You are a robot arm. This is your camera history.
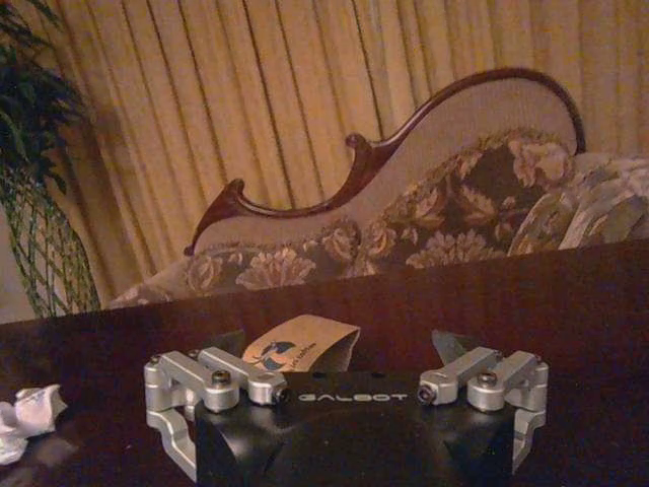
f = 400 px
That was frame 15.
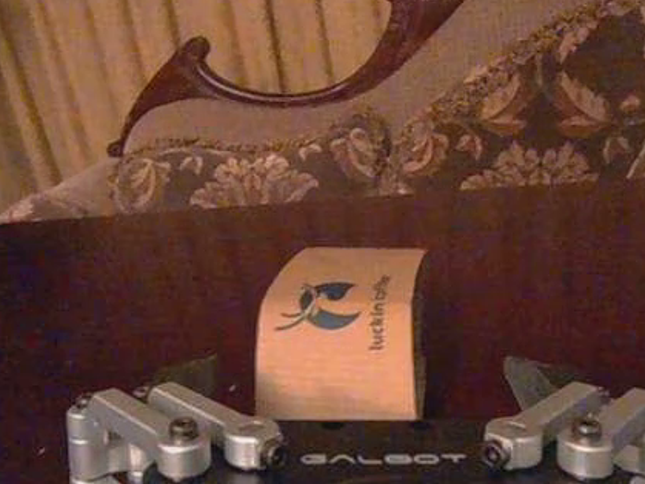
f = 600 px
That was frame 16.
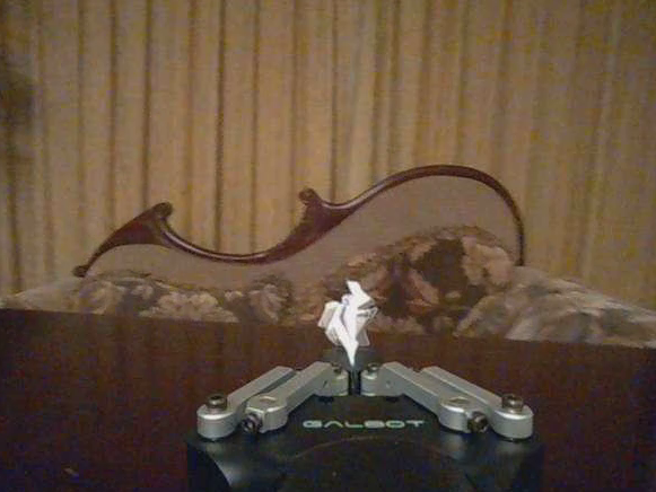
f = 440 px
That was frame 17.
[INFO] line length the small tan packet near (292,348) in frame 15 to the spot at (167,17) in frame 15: 2.39 meters
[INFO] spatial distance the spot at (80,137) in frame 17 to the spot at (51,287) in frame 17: 0.98 meters
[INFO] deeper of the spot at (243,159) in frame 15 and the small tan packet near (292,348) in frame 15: the spot at (243,159) in frame 15
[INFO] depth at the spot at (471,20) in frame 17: 2.07 meters
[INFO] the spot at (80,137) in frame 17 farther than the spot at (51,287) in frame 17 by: 0.65 meters
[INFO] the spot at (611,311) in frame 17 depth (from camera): 0.98 meters
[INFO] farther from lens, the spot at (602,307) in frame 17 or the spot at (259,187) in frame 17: the spot at (259,187) in frame 17
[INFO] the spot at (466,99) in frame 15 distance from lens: 1.45 meters
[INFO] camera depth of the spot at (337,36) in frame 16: 2.08 meters
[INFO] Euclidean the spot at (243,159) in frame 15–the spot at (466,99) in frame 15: 1.28 meters
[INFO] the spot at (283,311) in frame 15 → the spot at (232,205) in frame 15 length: 1.42 meters
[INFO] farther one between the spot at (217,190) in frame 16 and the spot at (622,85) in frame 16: the spot at (217,190) in frame 16
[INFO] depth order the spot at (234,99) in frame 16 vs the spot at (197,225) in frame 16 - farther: the spot at (234,99) in frame 16
